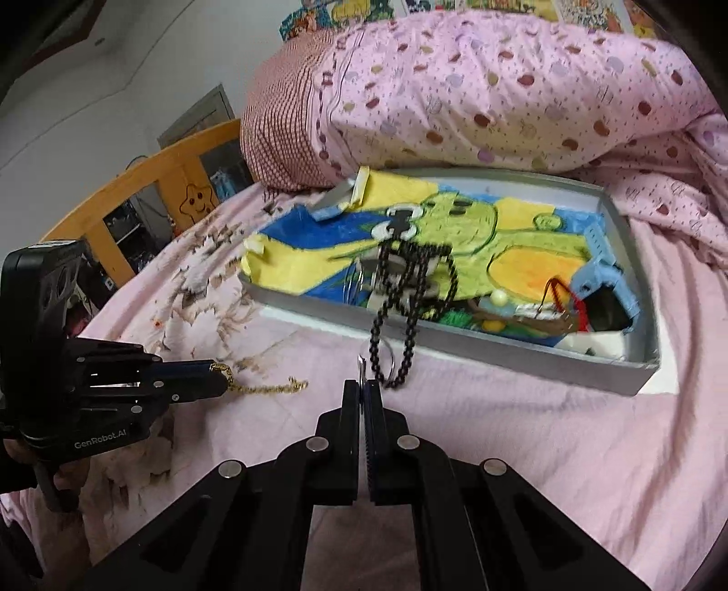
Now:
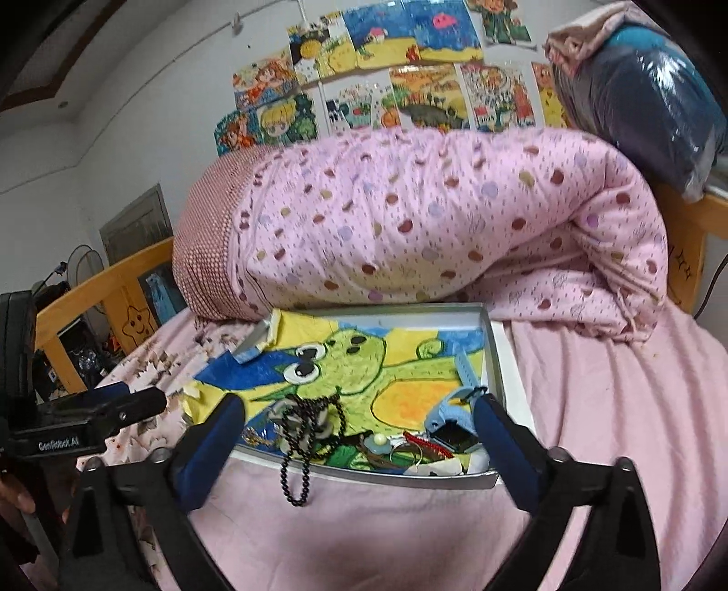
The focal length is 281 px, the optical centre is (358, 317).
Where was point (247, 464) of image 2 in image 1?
[317, 332]
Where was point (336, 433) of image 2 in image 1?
[443, 295]
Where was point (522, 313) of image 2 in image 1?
[641, 212]
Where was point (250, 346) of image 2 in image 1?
[331, 204]
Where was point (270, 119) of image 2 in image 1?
[343, 13]
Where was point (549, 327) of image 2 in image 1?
[665, 236]
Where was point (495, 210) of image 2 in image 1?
[622, 84]
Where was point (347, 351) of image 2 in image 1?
[450, 213]
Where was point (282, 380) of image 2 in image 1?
[370, 237]
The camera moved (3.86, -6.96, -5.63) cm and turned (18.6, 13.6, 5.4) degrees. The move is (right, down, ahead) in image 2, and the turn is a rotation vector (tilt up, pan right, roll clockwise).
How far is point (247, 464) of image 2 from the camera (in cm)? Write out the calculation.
Same point in image 1: (317, 332)
Lens distortion: too large to triangulate
Depth ≈ 24.5 cm
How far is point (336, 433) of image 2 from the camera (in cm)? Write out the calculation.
Same point in image 1: (443, 295)
Lens distortion: too large to triangulate
Depth ≈ 26.8 cm
